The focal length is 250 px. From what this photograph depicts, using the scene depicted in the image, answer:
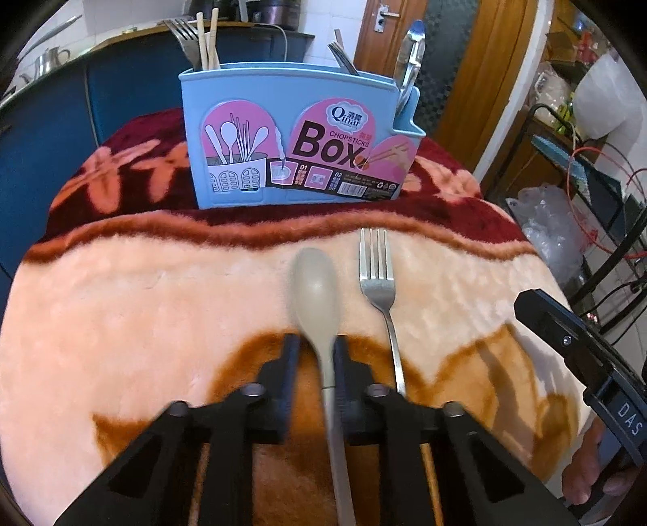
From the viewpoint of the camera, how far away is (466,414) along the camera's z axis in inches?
2.47

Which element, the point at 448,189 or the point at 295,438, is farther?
the point at 448,189

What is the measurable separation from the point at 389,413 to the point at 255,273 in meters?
0.109

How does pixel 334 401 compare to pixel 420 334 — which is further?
pixel 420 334

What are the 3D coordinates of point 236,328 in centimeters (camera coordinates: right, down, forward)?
(-4.3, 2.7, 12.5)

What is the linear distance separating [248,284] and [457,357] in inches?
5.33

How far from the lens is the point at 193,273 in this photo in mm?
139

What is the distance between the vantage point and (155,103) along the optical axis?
1.529 feet

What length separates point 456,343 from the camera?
13.9 centimetres

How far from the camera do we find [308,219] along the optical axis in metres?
0.182

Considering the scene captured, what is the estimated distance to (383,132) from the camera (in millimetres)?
160

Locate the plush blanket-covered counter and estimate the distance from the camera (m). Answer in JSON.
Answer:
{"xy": [121, 307], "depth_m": 0.116}

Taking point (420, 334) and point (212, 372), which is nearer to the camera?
point (212, 372)

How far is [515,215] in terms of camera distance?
389 mm

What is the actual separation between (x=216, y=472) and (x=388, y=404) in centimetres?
5.6

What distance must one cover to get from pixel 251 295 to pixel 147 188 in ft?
0.534

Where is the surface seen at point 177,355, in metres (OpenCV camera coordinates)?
(-0.073, 0.041, 0.110)

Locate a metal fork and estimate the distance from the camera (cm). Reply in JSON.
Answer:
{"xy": [378, 283], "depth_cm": 15.5}

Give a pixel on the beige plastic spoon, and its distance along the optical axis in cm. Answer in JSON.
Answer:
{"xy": [316, 291], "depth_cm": 13.1}

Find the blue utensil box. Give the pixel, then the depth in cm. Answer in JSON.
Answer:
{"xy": [299, 134], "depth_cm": 14.7}

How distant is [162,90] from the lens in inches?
18.10
